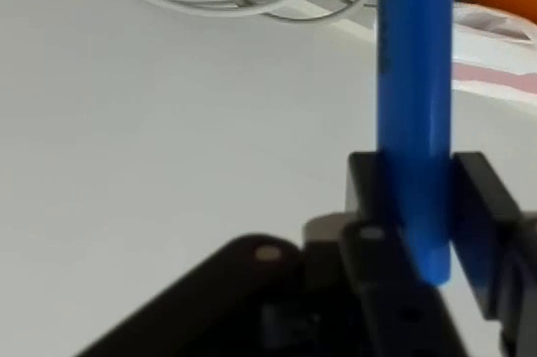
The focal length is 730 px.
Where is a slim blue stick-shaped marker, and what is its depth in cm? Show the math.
Position in the image: (413, 24)
Opposite edges: (378, 19), (452, 21)
Apparent size = sqrt((452 - 378)^2 + (21 - 19)^2) = 74 px
True size ≈ 1.6 cm
Depth = focal length * true size / apparent size = 730 * 1.6 / 74 = 15.8 cm
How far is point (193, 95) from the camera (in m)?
0.552
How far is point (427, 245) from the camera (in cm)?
15.4
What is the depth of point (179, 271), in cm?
52.4
